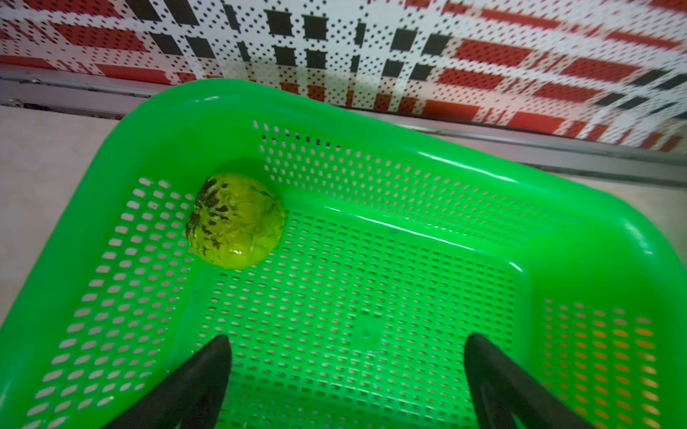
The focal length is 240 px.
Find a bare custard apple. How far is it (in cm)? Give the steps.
Location: (234, 220)
Opposite edges: (220, 266), (253, 179)
Size in the image = sqrt((253 - 220)^2 + (266 - 179)^2) = 93 px
True size: about 6.3 cm
Depth = focal length * true size / size in the image = 240 * 6.3 / 93 = 16.3 cm
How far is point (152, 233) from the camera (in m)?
0.16
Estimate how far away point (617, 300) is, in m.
0.18
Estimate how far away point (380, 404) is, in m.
0.20
